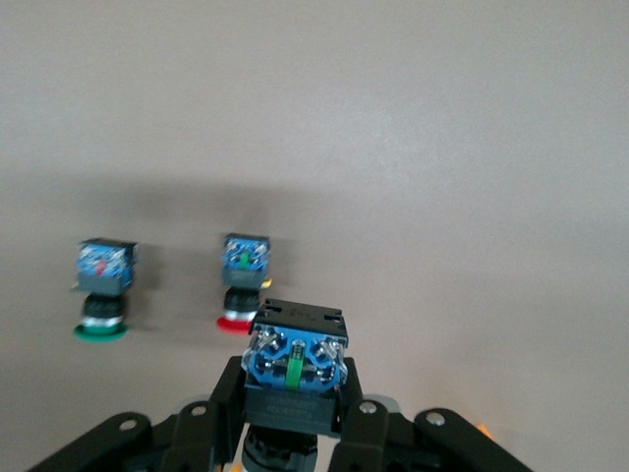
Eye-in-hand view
Say whether the yellow button at (x=295, y=362) is located less than 62 millimetres from the camera that shot this. Yes or no? no
For this image, determine the depth of the spot at (x=340, y=31). I'd estimate 294 millimetres.
Estimate how far from the lens the spot at (x=232, y=84) is. Maybe 298 millimetres.
Depth difference? the spot at (x=230, y=329) vs. the spot at (x=318, y=366). It's 168 millimetres deeper.
What's the distance from my viewpoint to the spot at (x=354, y=161)? It's about 313 millimetres away.
The spot at (x=317, y=206) is how far from the camera? The camera is 319 millimetres from the spot at (x=317, y=206).
Range to the spot at (x=229, y=247)? Around 297 millimetres.
Q: distance between the spot at (x=318, y=366) and the yellow button at (x=295, y=362)? Close to 8 millimetres.
